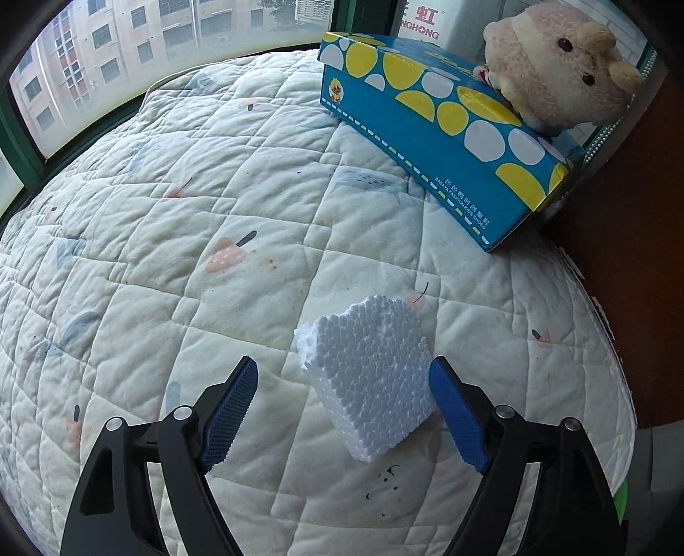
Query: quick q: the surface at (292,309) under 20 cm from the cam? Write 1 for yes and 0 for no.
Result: 1
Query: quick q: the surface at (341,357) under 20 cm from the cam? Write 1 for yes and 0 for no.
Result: 1
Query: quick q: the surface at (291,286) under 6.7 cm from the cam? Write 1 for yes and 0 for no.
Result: 0
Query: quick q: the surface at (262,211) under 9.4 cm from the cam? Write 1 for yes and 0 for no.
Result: 0
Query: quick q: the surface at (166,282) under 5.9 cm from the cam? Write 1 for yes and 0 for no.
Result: 0
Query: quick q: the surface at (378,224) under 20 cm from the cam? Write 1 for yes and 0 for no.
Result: 1
